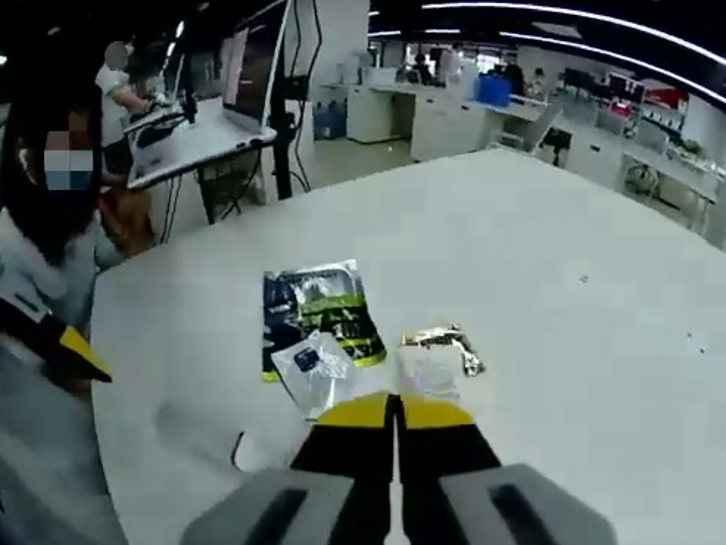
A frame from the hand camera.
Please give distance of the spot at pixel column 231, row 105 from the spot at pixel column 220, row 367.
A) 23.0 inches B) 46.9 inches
A) 23.0 inches
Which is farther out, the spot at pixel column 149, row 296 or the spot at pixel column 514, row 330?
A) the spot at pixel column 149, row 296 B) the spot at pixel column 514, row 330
A) the spot at pixel column 149, row 296
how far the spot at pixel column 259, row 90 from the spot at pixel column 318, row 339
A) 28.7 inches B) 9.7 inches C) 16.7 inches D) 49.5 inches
C) 16.7 inches
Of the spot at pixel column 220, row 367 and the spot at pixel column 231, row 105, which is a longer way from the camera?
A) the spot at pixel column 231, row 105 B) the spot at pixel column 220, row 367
A) the spot at pixel column 231, row 105
